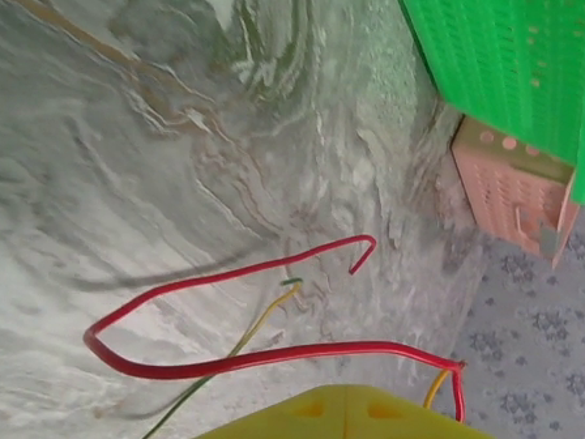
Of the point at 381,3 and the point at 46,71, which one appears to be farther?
the point at 381,3

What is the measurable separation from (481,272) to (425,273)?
0.813 ft

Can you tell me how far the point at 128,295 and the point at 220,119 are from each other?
0.058m

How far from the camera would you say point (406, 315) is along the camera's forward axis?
1.318 ft

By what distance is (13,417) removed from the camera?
0.132 meters

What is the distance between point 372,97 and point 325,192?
0.050m

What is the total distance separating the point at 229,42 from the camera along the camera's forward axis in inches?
5.86

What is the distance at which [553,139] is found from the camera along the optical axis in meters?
0.227

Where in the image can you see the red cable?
(240, 361)

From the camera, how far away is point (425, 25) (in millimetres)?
213

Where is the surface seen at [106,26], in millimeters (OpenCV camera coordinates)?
(-41, -43, 117)

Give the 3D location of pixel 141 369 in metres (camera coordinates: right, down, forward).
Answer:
(-0.044, 0.044, 0.154)

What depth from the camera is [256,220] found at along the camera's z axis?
0.189 metres

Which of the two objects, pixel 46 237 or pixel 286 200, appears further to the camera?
pixel 286 200

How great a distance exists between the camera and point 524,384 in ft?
2.113

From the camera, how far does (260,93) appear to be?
0.168m

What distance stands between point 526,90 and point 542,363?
552 mm

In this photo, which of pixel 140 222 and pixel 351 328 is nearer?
pixel 140 222
